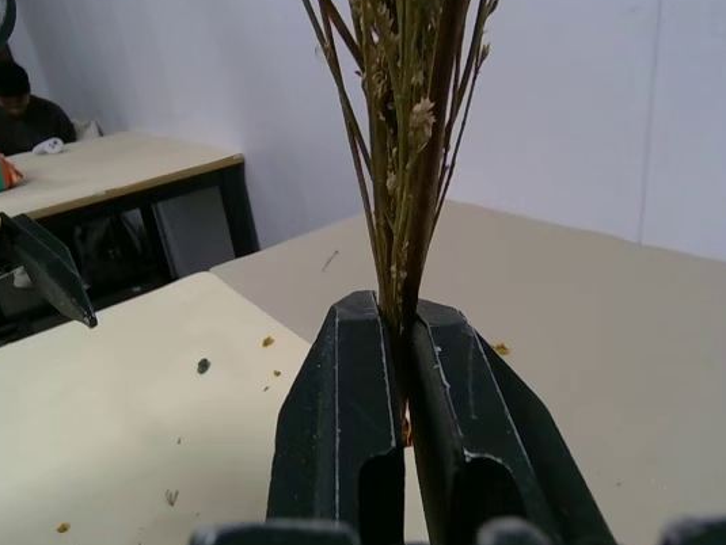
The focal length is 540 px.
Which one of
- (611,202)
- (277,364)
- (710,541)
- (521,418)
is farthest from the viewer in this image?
(611,202)

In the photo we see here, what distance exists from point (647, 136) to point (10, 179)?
1.318 metres

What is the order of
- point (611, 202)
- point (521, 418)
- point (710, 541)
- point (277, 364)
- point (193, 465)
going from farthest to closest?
point (611, 202), point (277, 364), point (193, 465), point (521, 418), point (710, 541)

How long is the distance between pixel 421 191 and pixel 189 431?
0.403 m

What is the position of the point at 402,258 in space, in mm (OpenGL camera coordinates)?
(6, 2, -81)

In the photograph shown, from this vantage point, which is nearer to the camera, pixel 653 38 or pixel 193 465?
pixel 193 465

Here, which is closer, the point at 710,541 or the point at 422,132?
the point at 710,541

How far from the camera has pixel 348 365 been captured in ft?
0.229

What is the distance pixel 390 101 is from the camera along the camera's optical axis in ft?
0.257

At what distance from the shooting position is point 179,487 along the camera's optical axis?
37.0 centimetres

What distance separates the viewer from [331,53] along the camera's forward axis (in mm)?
91

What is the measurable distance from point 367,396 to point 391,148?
0.121 ft

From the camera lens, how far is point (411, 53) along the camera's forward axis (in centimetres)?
7.3

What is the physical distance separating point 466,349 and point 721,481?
0.342 metres

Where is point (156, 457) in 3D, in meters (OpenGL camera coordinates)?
(-0.156, -0.140, -0.400)

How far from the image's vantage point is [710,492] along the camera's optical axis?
32.1 cm

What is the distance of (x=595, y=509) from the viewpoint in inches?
2.34

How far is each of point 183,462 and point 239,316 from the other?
0.760 feet

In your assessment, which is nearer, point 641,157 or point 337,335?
point 337,335

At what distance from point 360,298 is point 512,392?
2.9 cm

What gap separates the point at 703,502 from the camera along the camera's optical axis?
316mm

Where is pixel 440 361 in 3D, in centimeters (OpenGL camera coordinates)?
(1.0, -1.2, -7.2)

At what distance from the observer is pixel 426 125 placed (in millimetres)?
75
